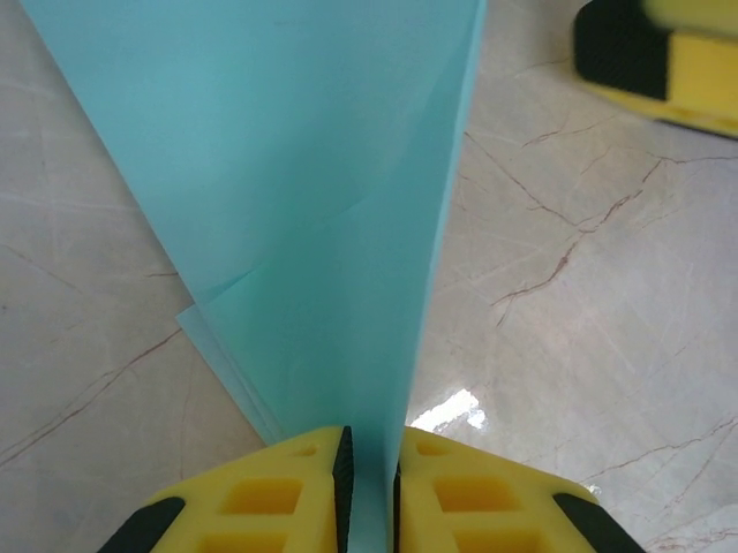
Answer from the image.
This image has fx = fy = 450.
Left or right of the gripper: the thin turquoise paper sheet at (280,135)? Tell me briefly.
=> Confirmed: left.
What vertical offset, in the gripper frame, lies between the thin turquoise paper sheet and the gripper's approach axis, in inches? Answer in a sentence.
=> I'd say 2.3 in up.
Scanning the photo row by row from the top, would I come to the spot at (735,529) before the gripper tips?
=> No.
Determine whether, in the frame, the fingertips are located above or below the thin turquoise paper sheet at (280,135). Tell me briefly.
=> In the frame, the fingertips are below the thin turquoise paper sheet at (280,135).
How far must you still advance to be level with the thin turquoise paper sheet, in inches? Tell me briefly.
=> About 0.9 in.
